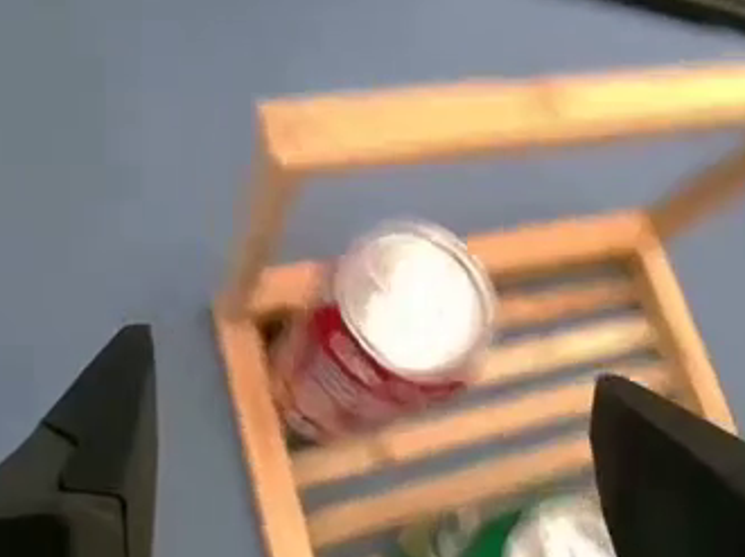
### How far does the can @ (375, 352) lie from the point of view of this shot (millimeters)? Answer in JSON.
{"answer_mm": 240}

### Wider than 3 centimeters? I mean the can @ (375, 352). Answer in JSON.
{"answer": true}

